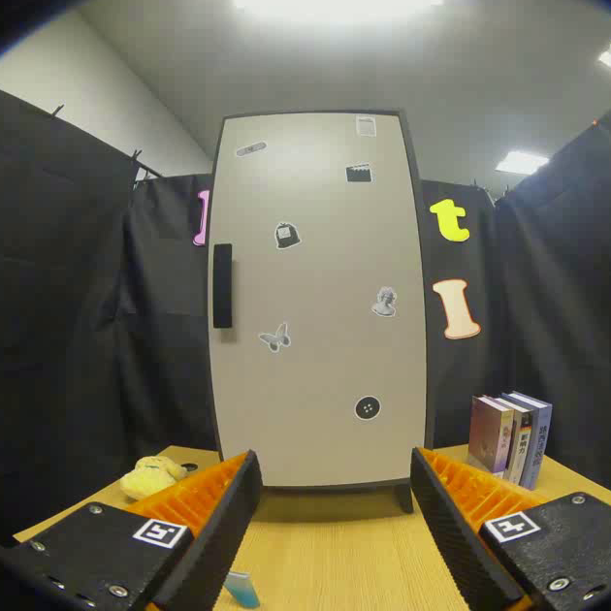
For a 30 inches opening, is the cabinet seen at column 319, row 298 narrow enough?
yes
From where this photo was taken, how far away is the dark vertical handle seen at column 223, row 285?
About 19.3 inches.
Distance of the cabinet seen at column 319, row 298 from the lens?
I'd estimate 19.8 inches.
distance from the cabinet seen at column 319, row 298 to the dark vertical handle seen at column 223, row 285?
It comes to 6.2 inches.
